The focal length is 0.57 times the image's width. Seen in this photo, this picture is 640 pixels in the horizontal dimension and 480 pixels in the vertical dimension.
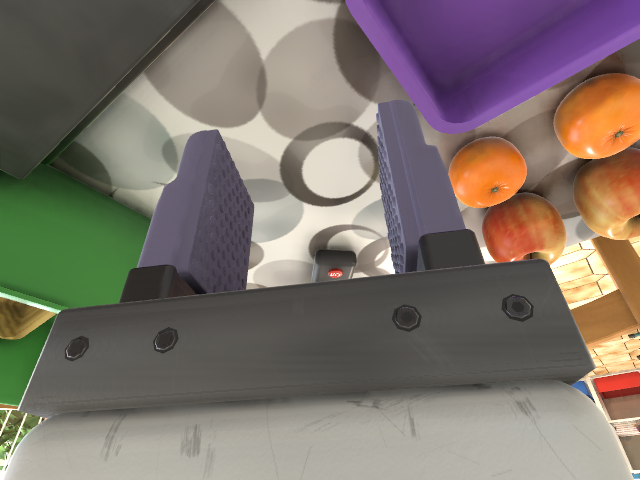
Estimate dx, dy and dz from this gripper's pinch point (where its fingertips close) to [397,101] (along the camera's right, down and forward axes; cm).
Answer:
(2.7, -1.3, -2.1)

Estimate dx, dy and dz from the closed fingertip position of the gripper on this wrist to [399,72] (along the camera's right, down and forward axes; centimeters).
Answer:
(5.2, -7.4, 9.7)

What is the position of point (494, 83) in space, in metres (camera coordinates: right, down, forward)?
(0.119, -0.107, 0.255)

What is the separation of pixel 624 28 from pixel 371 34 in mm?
143

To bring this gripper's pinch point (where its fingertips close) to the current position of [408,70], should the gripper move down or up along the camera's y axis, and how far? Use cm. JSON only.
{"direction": "up", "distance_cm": 7.5}

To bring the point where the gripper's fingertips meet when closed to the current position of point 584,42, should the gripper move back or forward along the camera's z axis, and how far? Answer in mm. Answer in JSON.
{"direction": "forward", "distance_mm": 95}

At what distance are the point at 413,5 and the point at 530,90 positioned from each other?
9.2 centimetres

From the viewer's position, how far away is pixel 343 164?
35.1 cm

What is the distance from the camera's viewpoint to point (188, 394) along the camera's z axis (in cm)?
6.2

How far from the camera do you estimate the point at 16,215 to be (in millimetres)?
304

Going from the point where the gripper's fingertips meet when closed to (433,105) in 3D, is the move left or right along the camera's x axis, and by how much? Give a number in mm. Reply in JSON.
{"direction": "right", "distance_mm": 79}

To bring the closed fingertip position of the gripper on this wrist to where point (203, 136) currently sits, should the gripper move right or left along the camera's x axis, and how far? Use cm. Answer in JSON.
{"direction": "left", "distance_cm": 3.1}

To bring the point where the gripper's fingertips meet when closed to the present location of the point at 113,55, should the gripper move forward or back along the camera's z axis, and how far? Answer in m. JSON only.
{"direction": "forward", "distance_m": 0.087}

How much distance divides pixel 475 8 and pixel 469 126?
0.238ft

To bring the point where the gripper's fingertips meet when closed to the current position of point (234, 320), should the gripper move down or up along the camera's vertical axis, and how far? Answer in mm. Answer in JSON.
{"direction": "down", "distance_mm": 42}

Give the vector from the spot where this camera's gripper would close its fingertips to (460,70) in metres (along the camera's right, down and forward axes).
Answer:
(0.107, -0.097, 0.145)

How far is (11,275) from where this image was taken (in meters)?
0.28

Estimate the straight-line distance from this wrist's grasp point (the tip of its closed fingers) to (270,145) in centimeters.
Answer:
21.5

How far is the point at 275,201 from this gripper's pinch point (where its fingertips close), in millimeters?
266

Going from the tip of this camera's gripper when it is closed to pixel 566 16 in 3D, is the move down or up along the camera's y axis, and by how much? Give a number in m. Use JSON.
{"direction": "up", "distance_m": 0.117}
